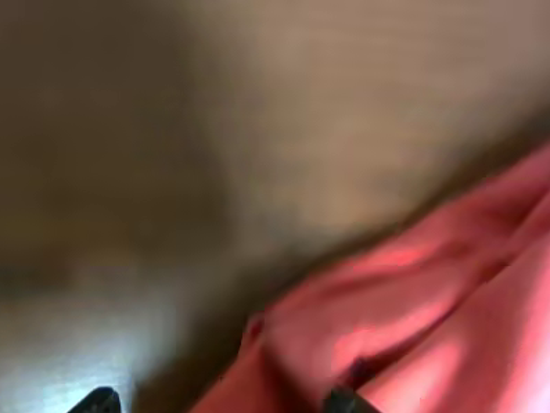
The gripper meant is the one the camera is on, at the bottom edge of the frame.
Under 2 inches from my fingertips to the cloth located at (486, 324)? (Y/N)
N.
